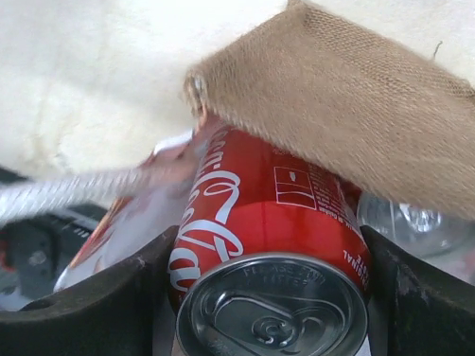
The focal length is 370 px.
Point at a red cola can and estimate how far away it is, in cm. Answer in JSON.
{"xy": [270, 264], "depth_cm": 9.7}
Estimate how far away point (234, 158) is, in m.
0.137
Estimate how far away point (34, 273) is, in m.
0.406
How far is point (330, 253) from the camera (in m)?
0.101
